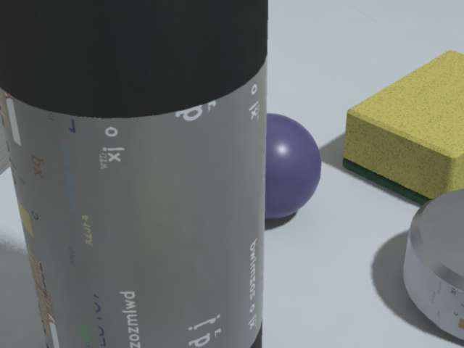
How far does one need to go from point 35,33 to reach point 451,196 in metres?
0.247

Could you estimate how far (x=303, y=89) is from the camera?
55.5cm

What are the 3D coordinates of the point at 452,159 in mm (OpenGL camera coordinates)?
(116, 8, -413)

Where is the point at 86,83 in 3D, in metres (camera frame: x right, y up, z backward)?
(-0.039, 0.024, -0.212)

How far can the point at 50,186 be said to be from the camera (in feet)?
0.783

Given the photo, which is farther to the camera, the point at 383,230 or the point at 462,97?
the point at 462,97

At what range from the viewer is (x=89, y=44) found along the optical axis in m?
0.206

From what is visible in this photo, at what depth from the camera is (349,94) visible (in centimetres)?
54.8

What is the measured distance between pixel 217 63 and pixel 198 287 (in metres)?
0.080

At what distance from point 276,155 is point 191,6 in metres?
0.197

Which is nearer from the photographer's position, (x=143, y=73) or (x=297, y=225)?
(x=143, y=73)

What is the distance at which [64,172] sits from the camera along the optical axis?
0.762ft

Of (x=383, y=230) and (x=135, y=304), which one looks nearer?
(x=135, y=304)

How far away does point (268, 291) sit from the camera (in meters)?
0.385

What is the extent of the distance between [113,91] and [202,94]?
25mm

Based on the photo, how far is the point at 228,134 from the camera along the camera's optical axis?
0.236 m

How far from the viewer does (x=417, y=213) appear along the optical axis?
382mm

